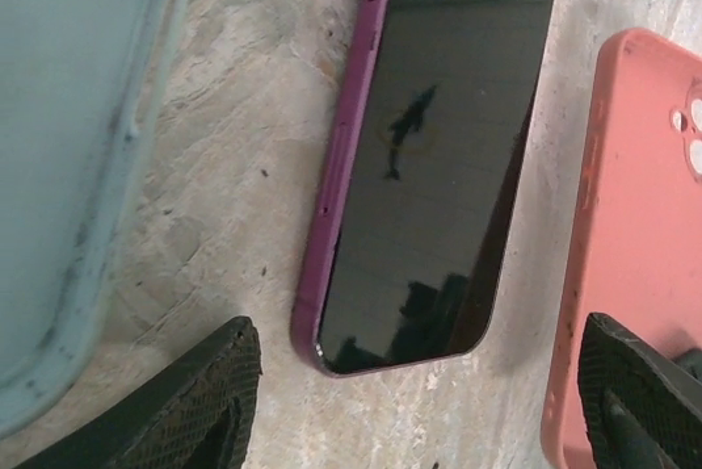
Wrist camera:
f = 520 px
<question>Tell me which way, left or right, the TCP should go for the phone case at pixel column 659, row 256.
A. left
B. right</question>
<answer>B. right</answer>
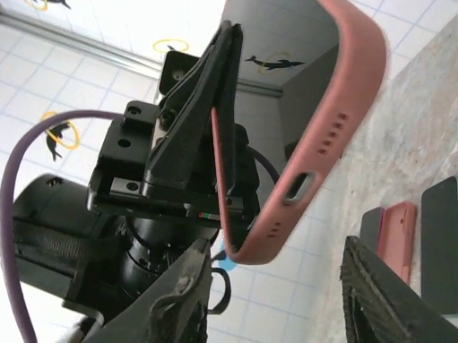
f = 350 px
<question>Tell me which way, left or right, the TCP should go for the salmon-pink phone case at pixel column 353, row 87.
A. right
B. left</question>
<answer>A. right</answer>
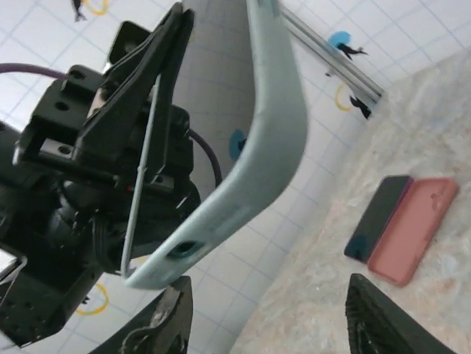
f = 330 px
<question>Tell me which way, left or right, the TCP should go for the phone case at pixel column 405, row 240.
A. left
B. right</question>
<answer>B. right</answer>
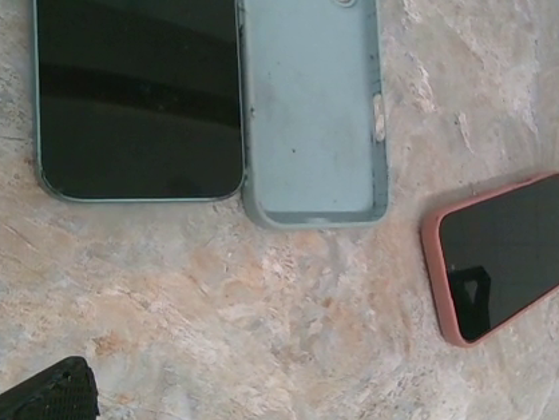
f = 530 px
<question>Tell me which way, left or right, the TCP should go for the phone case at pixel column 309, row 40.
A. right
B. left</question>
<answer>B. left</answer>
